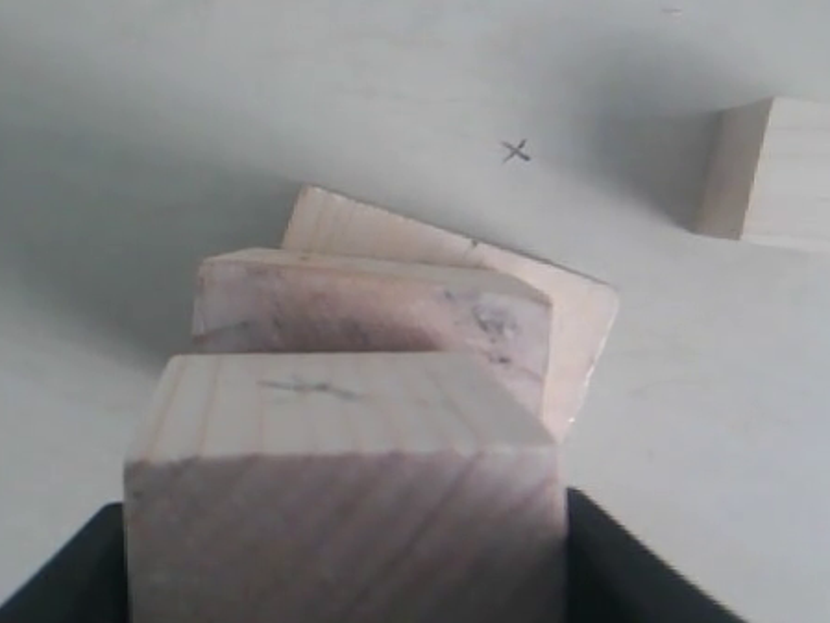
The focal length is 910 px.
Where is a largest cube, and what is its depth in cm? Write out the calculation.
Pixel: (348, 522)
Opposite edges: (129, 576), (563, 570)
Size in pixels = √((563 − 129)² + (576 − 570)²) = 434 px
Real size ≈ 4.7 cm
Distance from the camera = focal length × real size ÷ size in pixels = 910 × 4.7 ÷ 434 = 9.9 cm
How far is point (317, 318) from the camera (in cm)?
15.4
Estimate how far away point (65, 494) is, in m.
0.311
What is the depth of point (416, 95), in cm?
28.7
